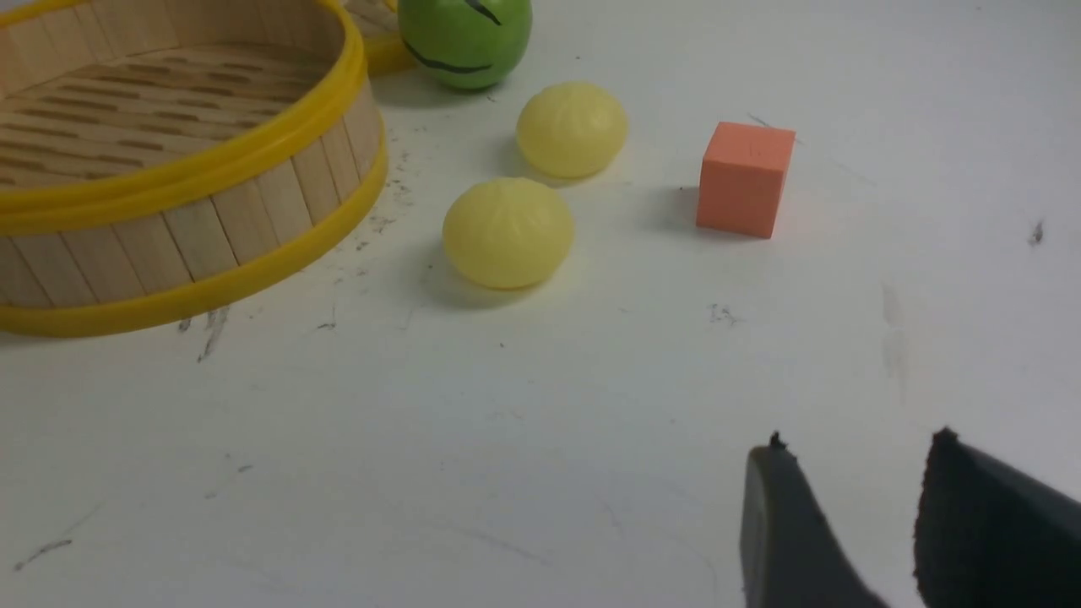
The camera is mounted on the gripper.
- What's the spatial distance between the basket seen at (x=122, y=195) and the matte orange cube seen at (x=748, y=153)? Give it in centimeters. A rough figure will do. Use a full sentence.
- The estimated distance from the matte orange cube seen at (x=748, y=153) to the basket seen at (x=122, y=195) is 25 cm.
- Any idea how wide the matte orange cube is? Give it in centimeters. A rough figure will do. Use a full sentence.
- The estimated width of the matte orange cube is 3 cm.
